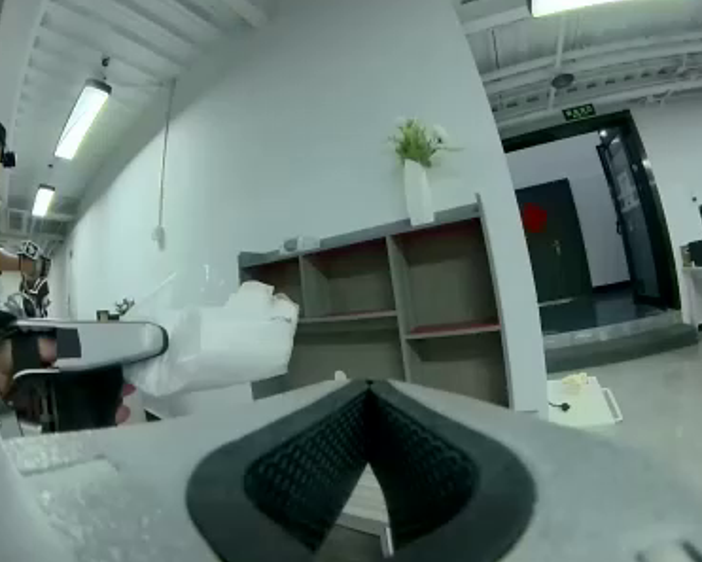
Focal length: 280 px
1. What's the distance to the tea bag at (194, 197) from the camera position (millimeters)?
I don't see any tea bag in this image.
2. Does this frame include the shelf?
Yes.
